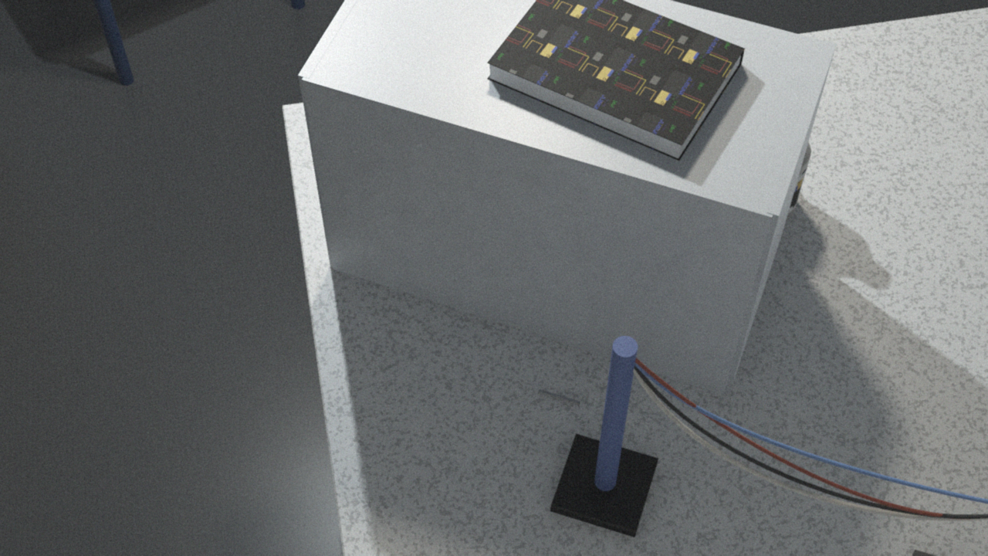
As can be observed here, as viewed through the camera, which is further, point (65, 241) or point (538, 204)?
point (65, 241)

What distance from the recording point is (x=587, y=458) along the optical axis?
1490 mm

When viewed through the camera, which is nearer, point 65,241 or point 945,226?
point 945,226

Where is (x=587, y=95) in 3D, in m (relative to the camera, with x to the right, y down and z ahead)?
(0.089, -0.175, 1.336)

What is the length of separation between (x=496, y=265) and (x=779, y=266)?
36.4 centimetres

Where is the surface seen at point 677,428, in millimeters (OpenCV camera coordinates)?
(201, 165, 1528)

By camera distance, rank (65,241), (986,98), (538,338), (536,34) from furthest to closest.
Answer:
(65,241), (986,98), (538,338), (536,34)

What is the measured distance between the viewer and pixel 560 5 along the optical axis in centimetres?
140.5

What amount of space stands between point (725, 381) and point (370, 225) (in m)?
0.43

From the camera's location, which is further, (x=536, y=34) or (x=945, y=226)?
(x=945, y=226)

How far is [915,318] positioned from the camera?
1.61m

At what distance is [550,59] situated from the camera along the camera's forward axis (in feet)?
4.47

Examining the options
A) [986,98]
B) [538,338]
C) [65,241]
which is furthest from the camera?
[65,241]

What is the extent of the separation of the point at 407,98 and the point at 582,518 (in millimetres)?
471

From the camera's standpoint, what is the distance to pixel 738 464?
1351mm

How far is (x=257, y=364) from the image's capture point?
2.35 metres

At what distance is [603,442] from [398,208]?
1.104ft

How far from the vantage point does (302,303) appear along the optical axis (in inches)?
95.37

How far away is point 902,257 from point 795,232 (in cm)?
12.8

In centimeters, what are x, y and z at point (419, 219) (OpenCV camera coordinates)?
(-8.0, -6.3, 149.8)

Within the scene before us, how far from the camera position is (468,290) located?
1.57 m

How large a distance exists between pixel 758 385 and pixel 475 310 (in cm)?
33.0

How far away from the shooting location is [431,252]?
1.54 metres
